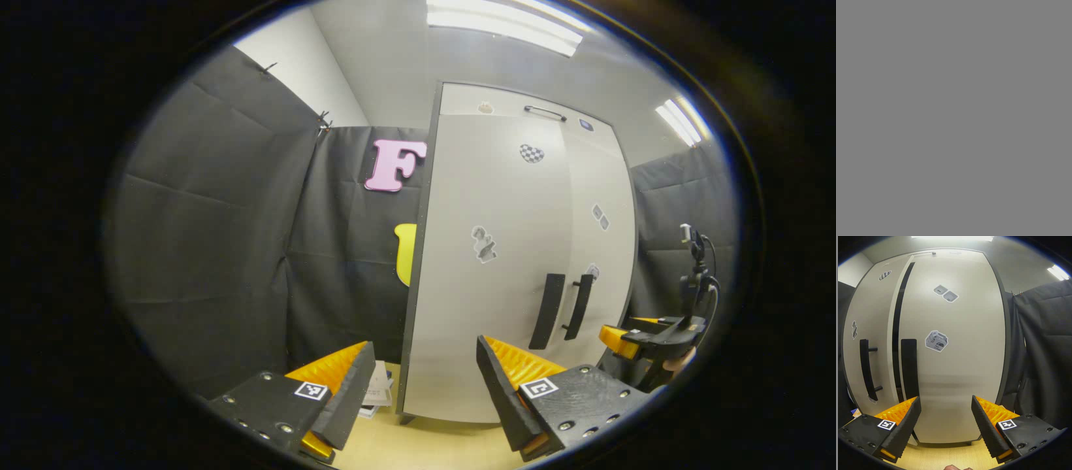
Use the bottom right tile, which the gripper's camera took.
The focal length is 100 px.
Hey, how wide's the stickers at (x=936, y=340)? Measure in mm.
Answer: 44mm
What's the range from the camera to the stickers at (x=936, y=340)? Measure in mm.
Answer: 202mm
